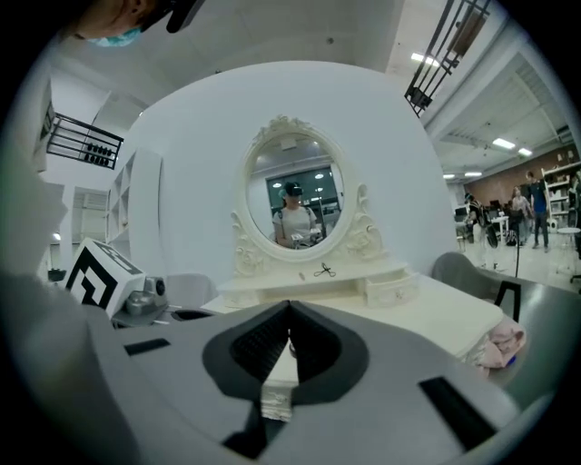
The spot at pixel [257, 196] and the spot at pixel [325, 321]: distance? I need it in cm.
About 64 centimeters apart.

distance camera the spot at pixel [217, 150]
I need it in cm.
About 69 centimeters.

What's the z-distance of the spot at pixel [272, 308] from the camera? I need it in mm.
Somewhere near 95 millimeters.

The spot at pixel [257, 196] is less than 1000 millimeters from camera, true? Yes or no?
yes

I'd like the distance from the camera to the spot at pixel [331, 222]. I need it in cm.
Maybe 58 centimeters.

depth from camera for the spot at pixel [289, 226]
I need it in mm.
612 millimeters.

